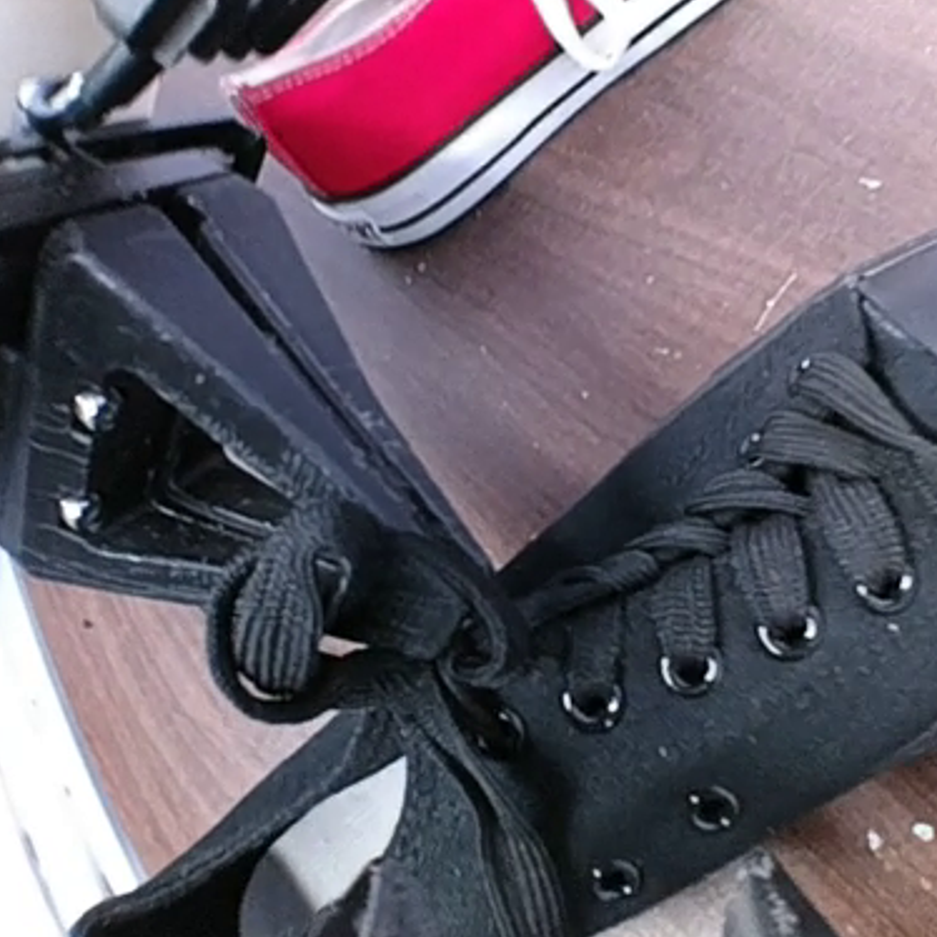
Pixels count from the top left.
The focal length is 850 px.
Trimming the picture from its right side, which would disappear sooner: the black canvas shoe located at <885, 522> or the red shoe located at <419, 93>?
The black canvas shoe
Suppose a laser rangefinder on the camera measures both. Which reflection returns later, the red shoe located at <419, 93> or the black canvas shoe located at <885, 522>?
The red shoe
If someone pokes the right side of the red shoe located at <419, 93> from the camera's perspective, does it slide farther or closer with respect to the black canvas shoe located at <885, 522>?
Farther
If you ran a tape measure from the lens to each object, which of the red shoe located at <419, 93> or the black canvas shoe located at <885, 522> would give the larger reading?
The red shoe
